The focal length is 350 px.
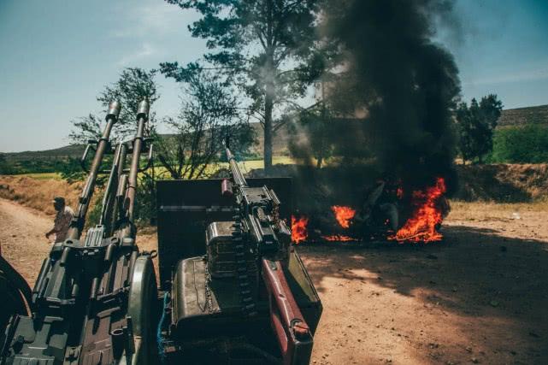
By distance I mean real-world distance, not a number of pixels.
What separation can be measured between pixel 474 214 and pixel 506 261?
9677 mm

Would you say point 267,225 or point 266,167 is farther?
point 266,167

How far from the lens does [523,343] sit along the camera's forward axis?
6.04m

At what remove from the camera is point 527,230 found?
1434cm

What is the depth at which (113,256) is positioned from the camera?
361 cm

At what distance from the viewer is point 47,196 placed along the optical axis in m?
24.2

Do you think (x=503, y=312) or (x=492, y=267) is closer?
(x=503, y=312)

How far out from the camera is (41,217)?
19625mm

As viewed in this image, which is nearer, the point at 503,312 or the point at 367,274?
the point at 503,312

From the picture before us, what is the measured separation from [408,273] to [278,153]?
86.2 ft

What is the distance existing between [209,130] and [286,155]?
6481 mm

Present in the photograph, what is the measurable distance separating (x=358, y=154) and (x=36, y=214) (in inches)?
749

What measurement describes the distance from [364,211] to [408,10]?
1127cm

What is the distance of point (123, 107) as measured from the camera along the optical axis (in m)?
15.6

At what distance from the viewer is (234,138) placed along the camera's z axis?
18.0 metres

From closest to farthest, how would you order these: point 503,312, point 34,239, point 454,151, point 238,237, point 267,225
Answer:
1. point 267,225
2. point 238,237
3. point 503,312
4. point 34,239
5. point 454,151

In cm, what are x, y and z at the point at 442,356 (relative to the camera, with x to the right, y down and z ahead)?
(277, 285, 569)

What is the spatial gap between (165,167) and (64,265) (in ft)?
45.4

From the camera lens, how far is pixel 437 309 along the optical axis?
7.36 meters

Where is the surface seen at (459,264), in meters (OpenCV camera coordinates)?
(5.54, 2.45, 10.32)

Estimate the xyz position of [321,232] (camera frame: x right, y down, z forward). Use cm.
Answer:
(184, 198, 1355)

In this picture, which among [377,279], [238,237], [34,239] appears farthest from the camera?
[34,239]

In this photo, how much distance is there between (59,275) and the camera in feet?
10.7
